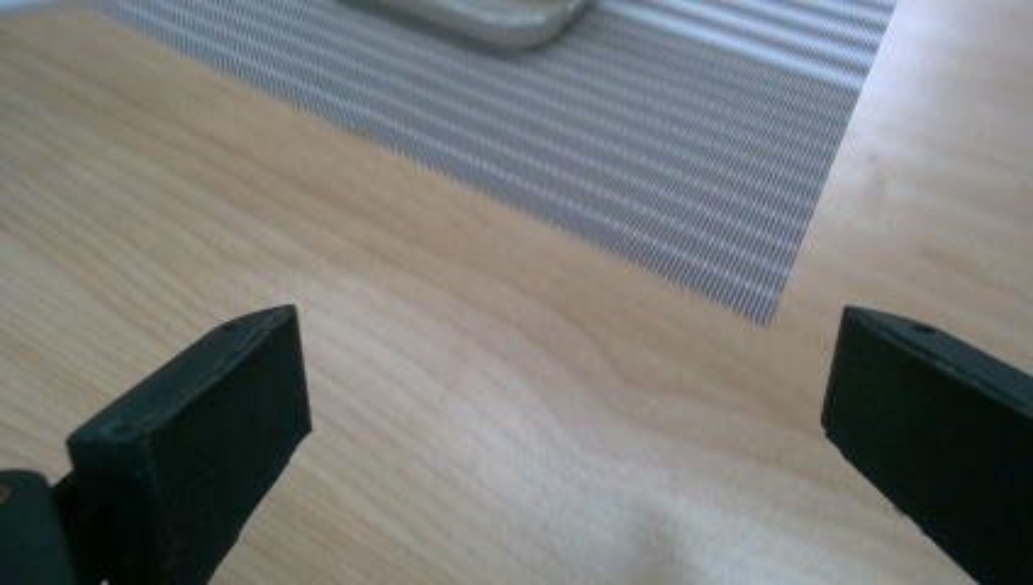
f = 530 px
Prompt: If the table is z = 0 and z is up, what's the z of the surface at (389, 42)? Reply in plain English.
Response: Its height is 0mm.

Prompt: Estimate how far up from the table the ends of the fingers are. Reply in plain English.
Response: I'd estimate 57mm.

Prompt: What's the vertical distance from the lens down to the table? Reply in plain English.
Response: It's 154mm up.

